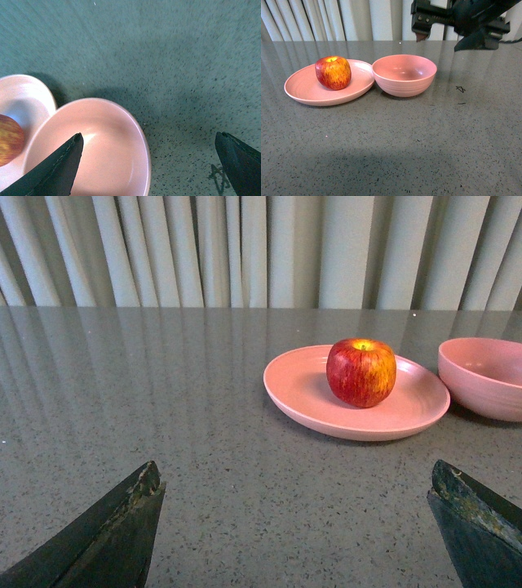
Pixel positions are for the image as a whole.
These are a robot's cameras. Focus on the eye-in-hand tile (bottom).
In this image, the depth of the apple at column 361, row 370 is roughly 31.0 cm.
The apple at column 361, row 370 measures 6.7 cm across.
